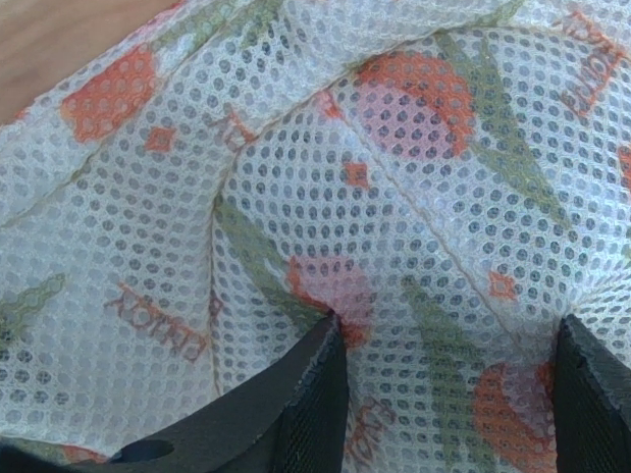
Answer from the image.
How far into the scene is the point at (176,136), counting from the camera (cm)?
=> Close to 13.8 centimetres.
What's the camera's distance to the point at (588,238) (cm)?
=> 12.6 centimetres from the camera.
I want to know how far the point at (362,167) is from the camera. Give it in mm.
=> The depth is 132 millimetres.
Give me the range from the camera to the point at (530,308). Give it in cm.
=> Roughly 12.6 centimetres from the viewpoint.
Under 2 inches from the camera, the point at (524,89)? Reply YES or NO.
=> NO
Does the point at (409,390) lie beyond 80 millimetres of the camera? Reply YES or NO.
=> YES
